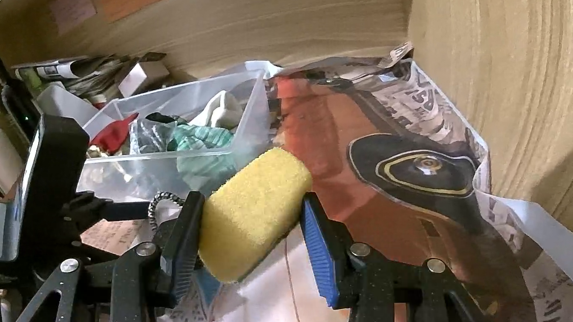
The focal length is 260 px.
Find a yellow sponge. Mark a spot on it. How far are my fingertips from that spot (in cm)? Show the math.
Where the fingertips would meet: pixel (253, 208), depth: about 12.9 cm
Yellow sponge: pixel (244, 219), depth: about 10.3 cm
Ahead = object depth - fingertip depth = 10.3 - 12.9 = -2.6 cm
Right of the fingertips: about -0.4 cm
Down from the fingertips: about -0.3 cm
Total distance = sqrt(ahead^2 + right^2 + down^2) = sqrt((-2.6)^2 + (-0.4)^2 + (-0.3)^2) = 2.6 cm
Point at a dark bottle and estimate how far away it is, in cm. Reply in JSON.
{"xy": [29, 113], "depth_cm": 36.4}
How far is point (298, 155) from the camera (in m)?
0.276
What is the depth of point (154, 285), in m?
0.065
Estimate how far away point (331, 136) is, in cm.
28.5
